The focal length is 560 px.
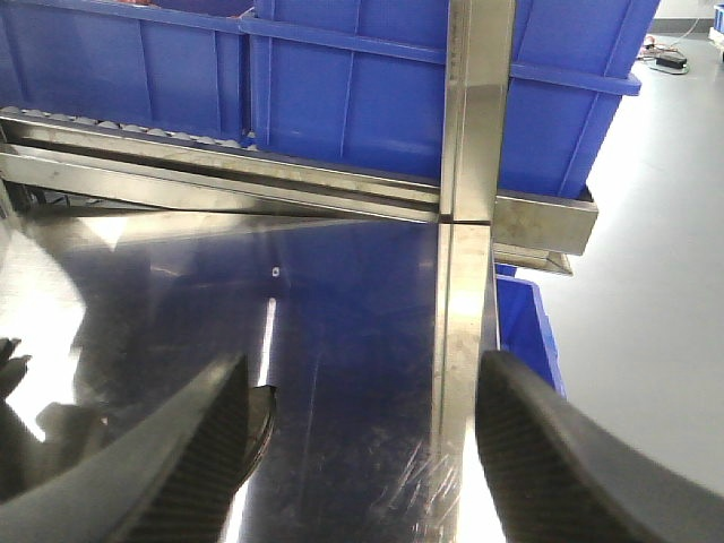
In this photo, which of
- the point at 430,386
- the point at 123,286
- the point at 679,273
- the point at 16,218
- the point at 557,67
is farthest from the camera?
the point at 679,273

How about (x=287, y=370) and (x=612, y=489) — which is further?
(x=287, y=370)

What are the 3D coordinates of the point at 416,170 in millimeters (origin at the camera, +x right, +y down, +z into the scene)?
(74, -111, 748)

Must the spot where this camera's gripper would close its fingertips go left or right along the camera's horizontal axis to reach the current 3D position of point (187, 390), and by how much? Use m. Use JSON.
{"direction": "left", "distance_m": 0.030}

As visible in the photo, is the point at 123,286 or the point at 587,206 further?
the point at 587,206

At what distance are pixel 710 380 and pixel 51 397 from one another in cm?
162.6

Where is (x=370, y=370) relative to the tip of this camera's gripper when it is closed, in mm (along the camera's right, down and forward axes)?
(7, 68, 347)

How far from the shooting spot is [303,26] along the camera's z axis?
2.162 ft

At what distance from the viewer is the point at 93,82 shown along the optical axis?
2.584ft

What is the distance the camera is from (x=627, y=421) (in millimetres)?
1427

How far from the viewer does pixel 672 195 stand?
7.911 ft

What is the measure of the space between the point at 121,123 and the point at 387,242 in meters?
0.455

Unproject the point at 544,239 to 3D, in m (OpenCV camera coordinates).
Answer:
(0.236, -0.018, 0.724)

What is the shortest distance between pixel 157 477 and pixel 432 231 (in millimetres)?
598

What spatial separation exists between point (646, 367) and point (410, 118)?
1238 mm

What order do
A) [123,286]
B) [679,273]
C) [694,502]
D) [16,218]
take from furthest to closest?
[679,273], [16,218], [123,286], [694,502]

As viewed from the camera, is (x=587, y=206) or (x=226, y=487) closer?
(x=226, y=487)

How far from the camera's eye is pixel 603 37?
62.9cm

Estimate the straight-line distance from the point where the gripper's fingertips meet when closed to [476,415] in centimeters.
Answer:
3.2

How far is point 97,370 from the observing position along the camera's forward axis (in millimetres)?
474

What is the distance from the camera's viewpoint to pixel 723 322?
1.715 meters

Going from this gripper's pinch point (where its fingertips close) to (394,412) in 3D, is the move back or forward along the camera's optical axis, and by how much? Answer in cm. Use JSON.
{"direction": "forward", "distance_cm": 30.8}

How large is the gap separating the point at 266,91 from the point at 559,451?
2.297 ft

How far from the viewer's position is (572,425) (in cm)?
8.7

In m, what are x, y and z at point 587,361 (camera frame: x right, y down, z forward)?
(0.634, 0.304, 1.580)

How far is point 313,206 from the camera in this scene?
2.305 ft

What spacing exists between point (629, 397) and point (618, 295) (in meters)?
0.438
